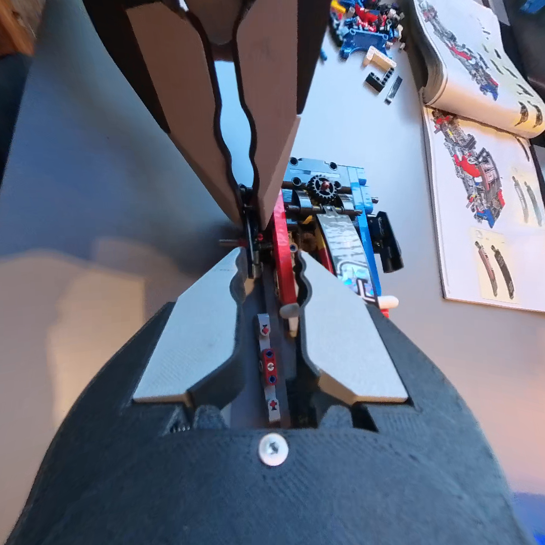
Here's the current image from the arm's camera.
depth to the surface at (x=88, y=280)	6.5 inches
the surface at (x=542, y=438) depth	9.7 inches
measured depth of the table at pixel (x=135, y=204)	7.3 inches
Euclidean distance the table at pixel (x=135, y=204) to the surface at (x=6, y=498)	7.1 inches
